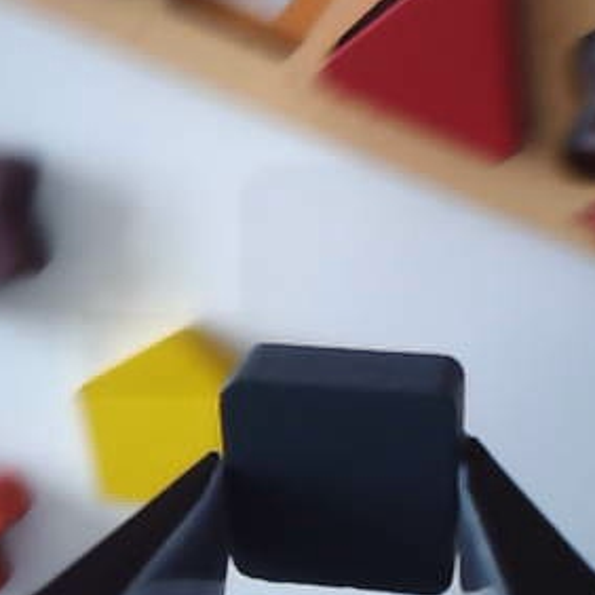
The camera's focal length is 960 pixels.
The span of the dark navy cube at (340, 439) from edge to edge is 3 cm.
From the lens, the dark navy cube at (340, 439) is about 12 cm away.
